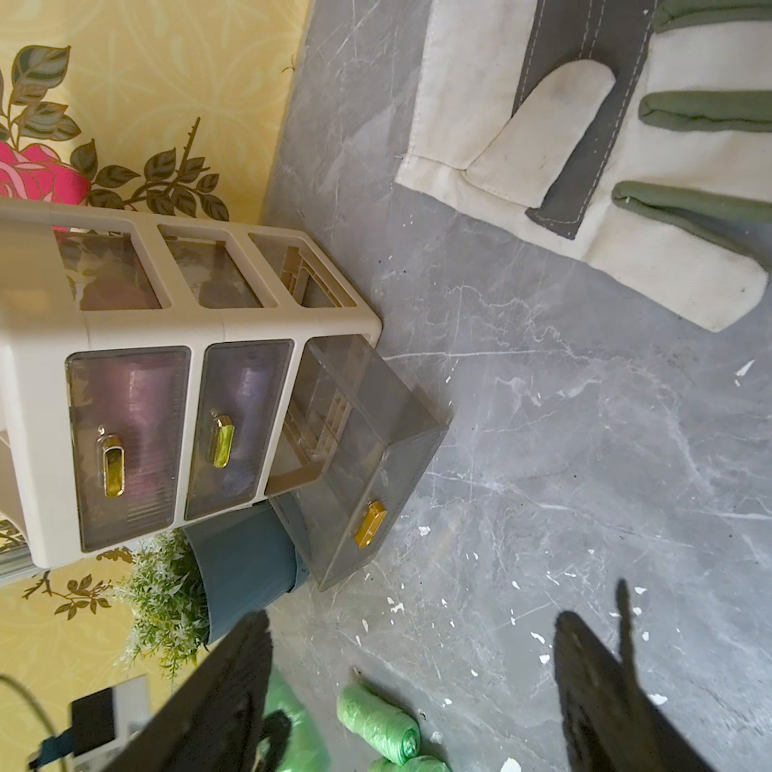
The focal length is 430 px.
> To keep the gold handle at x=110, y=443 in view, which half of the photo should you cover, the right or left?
Right
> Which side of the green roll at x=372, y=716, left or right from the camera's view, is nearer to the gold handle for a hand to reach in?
Left
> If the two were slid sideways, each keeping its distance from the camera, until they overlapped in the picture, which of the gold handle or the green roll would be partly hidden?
The green roll
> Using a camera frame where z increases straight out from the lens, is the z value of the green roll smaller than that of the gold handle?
No
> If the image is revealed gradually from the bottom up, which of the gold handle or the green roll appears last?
The gold handle
